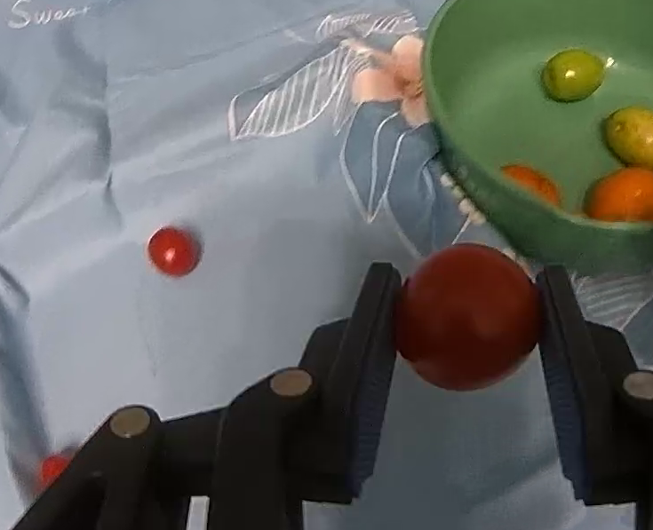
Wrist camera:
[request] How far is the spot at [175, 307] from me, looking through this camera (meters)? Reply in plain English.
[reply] It's about 0.300 m away.
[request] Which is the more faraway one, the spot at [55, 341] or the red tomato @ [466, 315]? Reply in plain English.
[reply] Farther: the spot at [55, 341]
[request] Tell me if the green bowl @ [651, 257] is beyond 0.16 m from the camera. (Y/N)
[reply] Y
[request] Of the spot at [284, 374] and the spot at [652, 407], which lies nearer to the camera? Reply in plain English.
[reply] That would be the spot at [652, 407].
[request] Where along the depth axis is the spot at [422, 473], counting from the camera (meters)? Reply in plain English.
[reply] It's about 0.233 m away.
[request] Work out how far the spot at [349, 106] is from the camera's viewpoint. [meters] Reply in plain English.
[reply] Depth: 0.315 m.
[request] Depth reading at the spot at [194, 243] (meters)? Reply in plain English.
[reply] It's about 0.317 m away.
